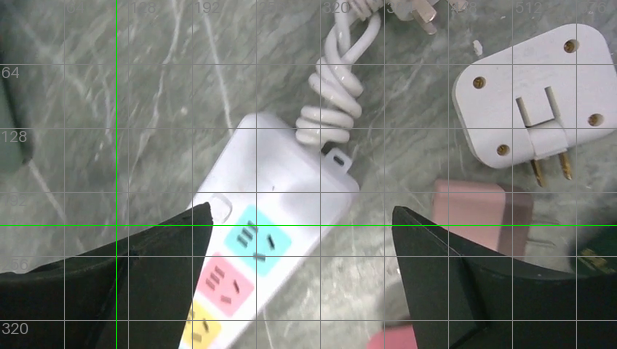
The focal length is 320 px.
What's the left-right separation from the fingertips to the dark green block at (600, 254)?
146 mm right
